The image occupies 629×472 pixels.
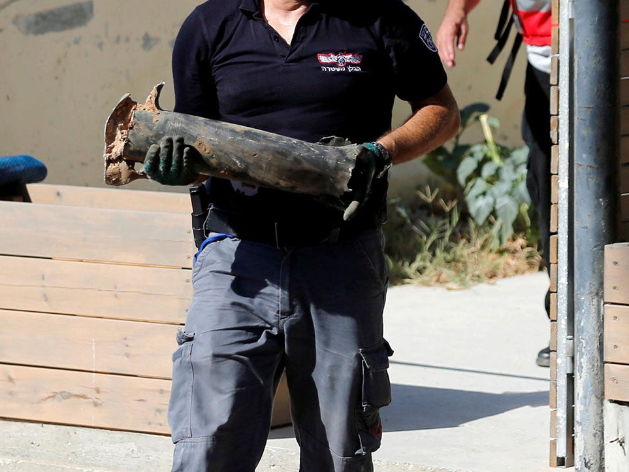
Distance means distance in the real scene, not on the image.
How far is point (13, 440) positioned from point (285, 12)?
3.93m

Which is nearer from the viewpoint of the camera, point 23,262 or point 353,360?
point 353,360

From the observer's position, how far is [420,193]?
20097mm

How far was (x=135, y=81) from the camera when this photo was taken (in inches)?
724

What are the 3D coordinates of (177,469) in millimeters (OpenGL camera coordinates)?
(-303, -517, -8375)

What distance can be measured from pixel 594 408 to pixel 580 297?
319 mm

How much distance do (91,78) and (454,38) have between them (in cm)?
514

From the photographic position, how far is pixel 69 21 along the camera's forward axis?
698 inches

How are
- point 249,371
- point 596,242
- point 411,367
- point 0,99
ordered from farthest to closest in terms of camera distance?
1. point 0,99
2. point 411,367
3. point 596,242
4. point 249,371

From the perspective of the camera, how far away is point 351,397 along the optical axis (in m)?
8.38

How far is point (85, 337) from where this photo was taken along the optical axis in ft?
38.5

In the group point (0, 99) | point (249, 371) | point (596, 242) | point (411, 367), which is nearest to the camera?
point (249, 371)

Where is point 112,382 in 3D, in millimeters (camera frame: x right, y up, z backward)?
(-630, -454, -11740)

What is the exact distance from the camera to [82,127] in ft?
58.9

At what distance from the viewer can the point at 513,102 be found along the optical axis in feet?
70.7

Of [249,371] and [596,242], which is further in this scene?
[596,242]

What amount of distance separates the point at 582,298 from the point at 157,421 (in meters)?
1.60

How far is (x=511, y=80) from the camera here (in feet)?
70.9

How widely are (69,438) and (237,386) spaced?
3732 millimetres

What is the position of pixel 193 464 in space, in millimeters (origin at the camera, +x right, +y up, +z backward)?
(-266, -502, -8297)

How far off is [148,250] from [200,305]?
3.00 m

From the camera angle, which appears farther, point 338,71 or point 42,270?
point 42,270

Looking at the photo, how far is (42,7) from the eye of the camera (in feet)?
57.5
